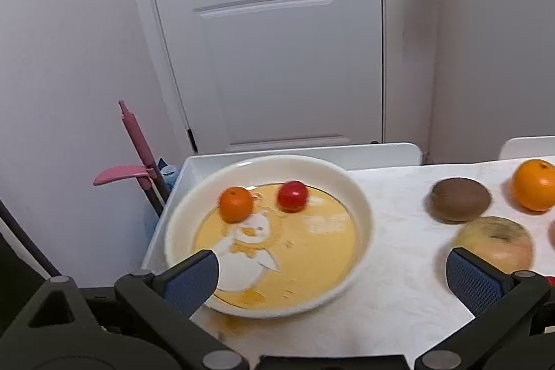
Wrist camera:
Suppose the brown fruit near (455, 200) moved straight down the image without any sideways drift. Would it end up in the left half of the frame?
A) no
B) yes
A
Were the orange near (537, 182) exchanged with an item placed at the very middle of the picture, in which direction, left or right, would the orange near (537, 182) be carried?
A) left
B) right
A
